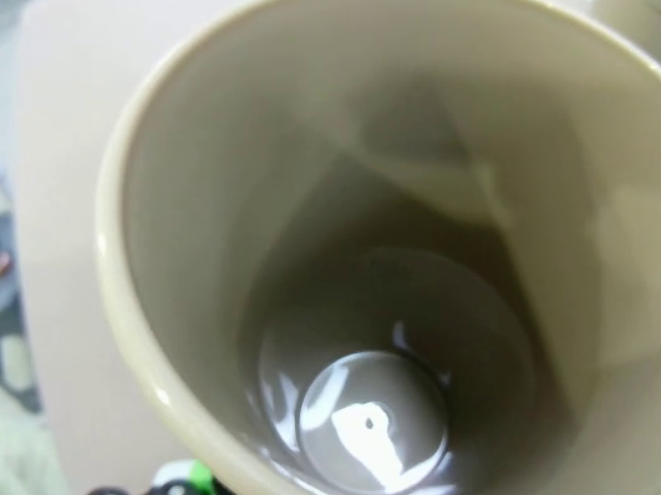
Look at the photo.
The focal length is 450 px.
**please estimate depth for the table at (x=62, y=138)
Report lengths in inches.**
10.4 in

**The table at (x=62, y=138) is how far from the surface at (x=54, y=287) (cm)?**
11.7 cm

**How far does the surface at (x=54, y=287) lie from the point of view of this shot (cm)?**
20.5 cm

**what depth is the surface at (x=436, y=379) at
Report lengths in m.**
0.168 m

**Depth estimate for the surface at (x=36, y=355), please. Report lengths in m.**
0.185 m

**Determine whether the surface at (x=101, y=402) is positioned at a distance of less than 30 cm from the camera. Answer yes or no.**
yes

